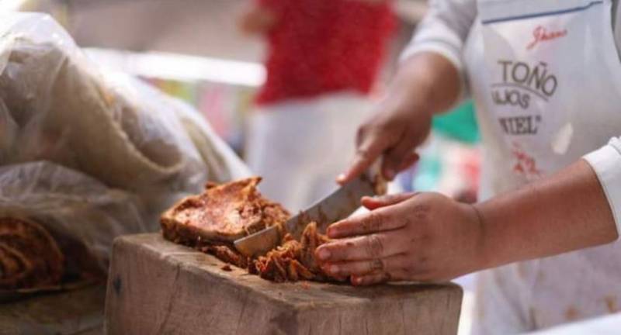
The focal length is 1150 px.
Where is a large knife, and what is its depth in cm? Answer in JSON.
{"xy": [312, 214], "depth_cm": 126.0}
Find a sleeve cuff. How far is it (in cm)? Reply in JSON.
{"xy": [444, 53], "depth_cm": 156.1}
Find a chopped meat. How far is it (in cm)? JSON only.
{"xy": [241, 221], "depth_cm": 123.1}
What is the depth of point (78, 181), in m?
1.332
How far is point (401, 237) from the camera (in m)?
1.121
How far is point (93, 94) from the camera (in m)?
1.307
